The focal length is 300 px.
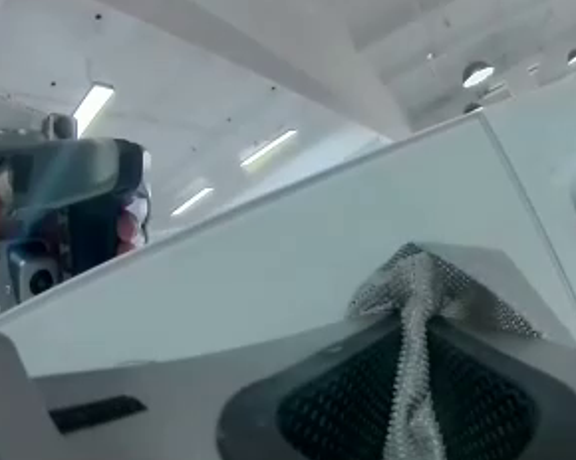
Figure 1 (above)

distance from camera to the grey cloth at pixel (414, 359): 3.9 in
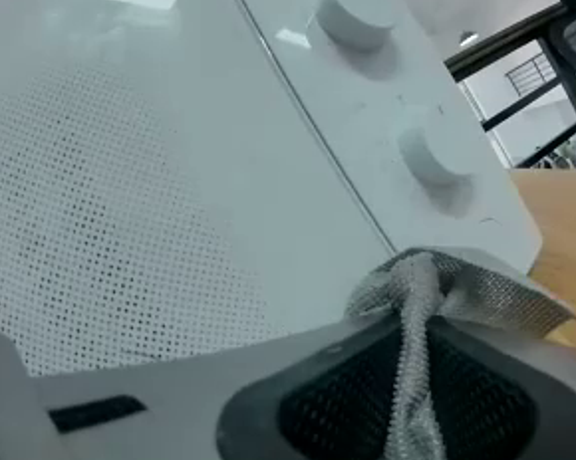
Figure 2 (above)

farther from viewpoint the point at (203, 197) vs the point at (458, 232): the point at (458, 232)
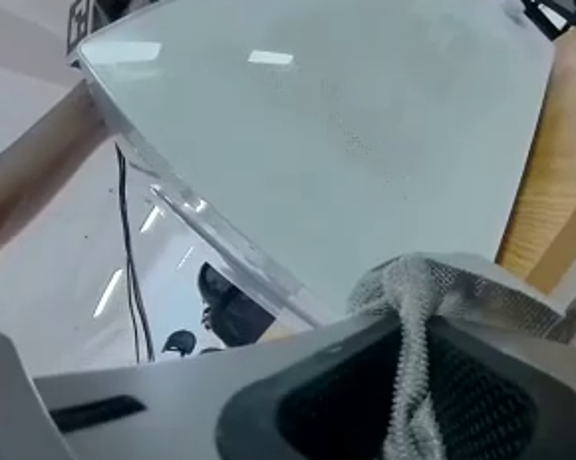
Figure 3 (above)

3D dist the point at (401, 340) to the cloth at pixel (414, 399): 0.8 in
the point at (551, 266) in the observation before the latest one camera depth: 5.6 in
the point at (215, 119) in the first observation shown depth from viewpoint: 199.5 in
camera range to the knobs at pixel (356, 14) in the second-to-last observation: 4.2 in
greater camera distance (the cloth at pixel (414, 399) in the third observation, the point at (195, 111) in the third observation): the point at (195, 111) in the third observation
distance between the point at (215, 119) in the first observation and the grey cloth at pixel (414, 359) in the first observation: 214.4 in
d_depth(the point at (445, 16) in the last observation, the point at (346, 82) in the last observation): 1.6 in
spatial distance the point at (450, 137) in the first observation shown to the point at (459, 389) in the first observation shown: 4.1 in
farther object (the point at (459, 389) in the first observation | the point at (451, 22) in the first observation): the point at (451, 22) in the first observation
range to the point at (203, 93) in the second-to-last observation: 4.2 in
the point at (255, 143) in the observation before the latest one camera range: 4.3 in
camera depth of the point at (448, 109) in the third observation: 6.9 in
